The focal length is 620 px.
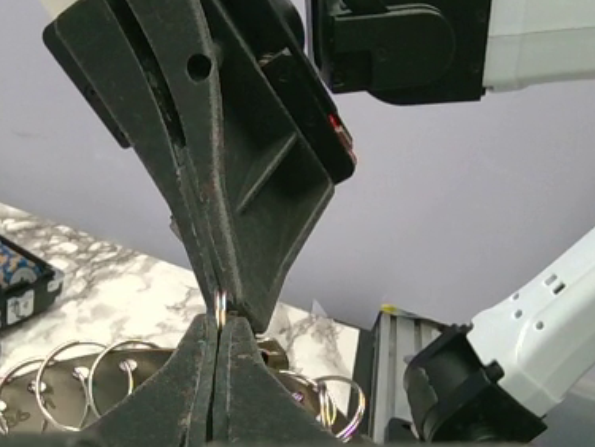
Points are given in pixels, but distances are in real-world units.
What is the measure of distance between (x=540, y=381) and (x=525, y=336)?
2.9 centimetres

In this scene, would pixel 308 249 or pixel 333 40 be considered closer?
pixel 333 40

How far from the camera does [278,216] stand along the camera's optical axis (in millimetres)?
204

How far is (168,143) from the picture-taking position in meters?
0.187

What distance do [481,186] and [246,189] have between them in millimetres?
543

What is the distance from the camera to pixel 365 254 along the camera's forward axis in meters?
0.736

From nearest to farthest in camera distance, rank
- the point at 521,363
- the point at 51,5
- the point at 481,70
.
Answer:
1. the point at 51,5
2. the point at 481,70
3. the point at 521,363

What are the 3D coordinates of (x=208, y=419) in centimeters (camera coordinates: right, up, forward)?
(-1.2, -2.7, 8.5)

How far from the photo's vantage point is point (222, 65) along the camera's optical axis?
0.674 feet

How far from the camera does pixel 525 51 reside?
299 mm

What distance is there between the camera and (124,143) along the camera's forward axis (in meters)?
0.214

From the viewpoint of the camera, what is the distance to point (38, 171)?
761 mm

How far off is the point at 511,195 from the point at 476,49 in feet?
1.394

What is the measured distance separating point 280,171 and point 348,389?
16.96 inches

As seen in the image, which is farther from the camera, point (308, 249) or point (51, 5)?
point (308, 249)

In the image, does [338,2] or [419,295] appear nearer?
[338,2]

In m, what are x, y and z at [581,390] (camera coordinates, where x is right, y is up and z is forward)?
(0.321, -0.190, 0.718)

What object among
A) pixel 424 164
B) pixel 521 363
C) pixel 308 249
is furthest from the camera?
pixel 308 249

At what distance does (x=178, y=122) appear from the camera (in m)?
0.192

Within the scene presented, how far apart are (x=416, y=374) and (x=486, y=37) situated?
0.820 feet

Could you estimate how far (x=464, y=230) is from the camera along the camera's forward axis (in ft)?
2.326

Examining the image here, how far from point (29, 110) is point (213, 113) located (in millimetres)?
636

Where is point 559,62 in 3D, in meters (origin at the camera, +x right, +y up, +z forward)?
(0.123, 0.076, 0.306)
